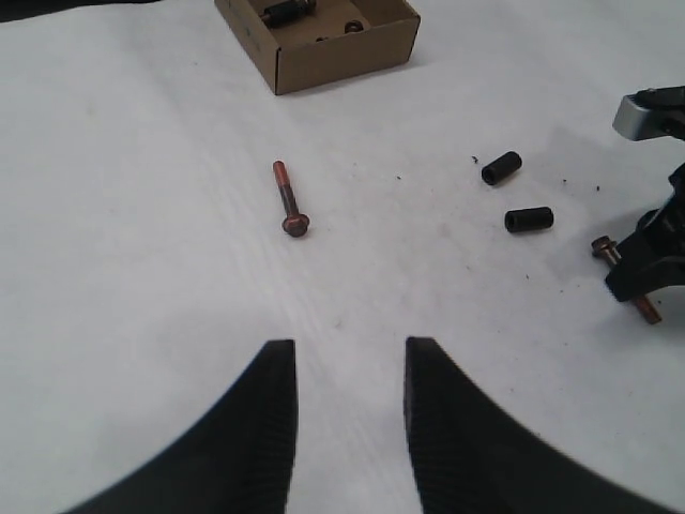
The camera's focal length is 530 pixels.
### between point 482,36 and the loose bolt near 290,198 which is further from camera
point 482,36

### For point 437,407 and the sleeves near 502,168, which is farther from the camera?
the sleeves near 502,168

### the depth at point 228,311? Roughly is fine.
346 mm

### Can you tell if point 45,494 is closer to the camera than point 291,70? True or false?
true

### How far is point 231,93 from me, looking through this camera? Roughly is fine.
470 mm

### From where this photo was taken, how far away is point 359,89? Roughly is fine.
502 mm

### Tell me the distance between the loose bolt near 290,198 and the sleeves near 502,168. Roughly is fine.
182 mm

